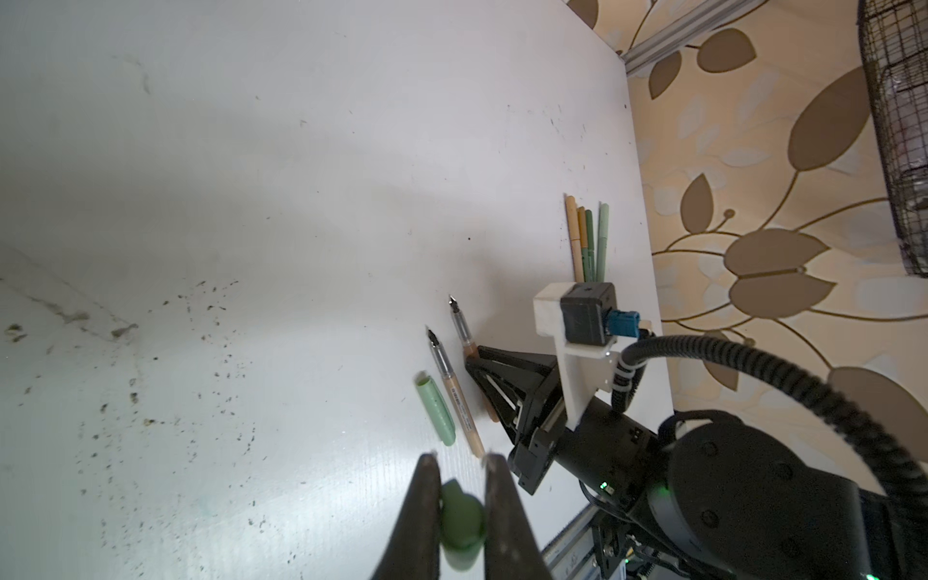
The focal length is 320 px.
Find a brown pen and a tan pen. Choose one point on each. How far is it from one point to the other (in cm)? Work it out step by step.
Brown pen: at (462, 329), depth ≈ 31.0 cm
Tan pen: at (449, 379), depth ≈ 28.9 cm
Offset in the image plane ≈ 4.1 cm
Depth offset = 31.0 - 28.9 = 2.1 cm
Distance = √(offset in the image plane² + depth offset²) = √(4.1² + 2.1²) = 4.6 cm
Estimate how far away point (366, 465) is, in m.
0.236
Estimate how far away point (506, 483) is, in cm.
8.0
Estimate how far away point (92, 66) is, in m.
0.167
